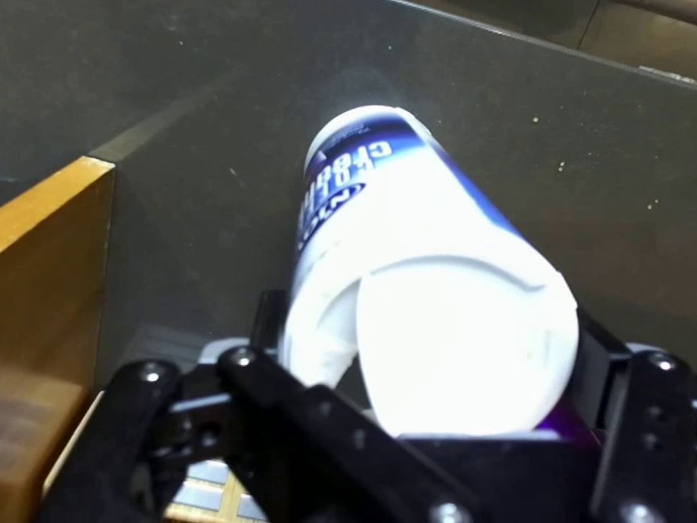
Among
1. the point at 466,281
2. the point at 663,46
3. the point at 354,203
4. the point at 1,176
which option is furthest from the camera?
the point at 663,46

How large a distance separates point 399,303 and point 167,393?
0.059 meters

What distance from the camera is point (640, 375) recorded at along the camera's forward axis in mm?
119

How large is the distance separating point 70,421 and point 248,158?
0.203 meters

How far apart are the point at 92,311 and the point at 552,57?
298 mm

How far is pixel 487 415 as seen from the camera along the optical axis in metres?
0.141

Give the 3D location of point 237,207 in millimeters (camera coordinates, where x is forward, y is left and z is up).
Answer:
(312, 66, 32)

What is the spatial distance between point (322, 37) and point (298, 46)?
0.043 feet

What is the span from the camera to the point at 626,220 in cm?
31.7

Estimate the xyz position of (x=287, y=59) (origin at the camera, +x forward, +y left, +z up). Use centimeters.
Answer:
(27.8, 3.2, 10.6)

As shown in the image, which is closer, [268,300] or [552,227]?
[268,300]

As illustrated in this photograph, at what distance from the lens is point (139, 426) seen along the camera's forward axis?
3.64 inches

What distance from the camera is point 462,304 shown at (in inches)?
5.29

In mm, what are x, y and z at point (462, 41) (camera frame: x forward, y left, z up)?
(275, -57, 112)

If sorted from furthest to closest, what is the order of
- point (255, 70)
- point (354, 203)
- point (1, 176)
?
point (1, 176), point (255, 70), point (354, 203)

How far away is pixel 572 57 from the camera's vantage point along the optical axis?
27.9 cm

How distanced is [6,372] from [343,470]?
204 mm

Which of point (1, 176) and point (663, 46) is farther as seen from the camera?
point (663, 46)

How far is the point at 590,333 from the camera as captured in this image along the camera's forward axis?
141 millimetres

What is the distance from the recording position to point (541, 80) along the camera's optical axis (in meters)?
0.284

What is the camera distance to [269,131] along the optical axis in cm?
29.4

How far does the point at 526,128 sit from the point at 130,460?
0.269m

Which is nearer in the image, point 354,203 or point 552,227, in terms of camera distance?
point 354,203
